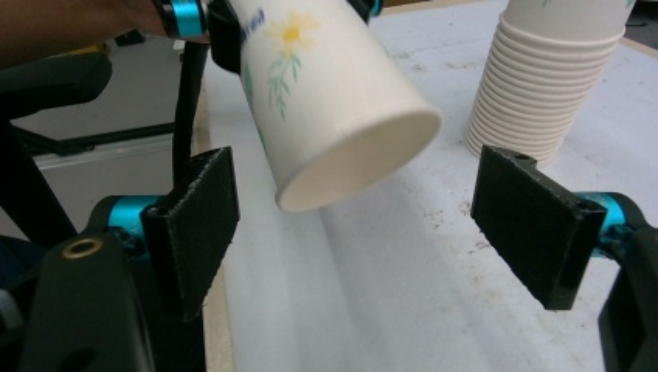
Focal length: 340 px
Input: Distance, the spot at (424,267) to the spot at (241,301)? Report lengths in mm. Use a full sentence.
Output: The straight-line distance between the spot at (424,267) and the spot at (241,301) is 113 millimeters.
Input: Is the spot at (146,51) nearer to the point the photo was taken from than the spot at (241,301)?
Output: no
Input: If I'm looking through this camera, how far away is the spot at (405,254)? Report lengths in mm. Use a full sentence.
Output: The distance from the camera to the spot at (405,254) is 216 millimeters.
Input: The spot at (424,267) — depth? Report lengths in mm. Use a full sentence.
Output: The distance between the lens and the spot at (424,267) is 208 millimeters.
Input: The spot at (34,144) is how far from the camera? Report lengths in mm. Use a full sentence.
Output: The spot at (34,144) sits 1302 millimeters from the camera.
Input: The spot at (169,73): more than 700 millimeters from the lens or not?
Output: yes
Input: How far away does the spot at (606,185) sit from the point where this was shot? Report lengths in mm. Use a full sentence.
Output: Along the camera's viewing axis, the spot at (606,185) is 251 millimeters out.
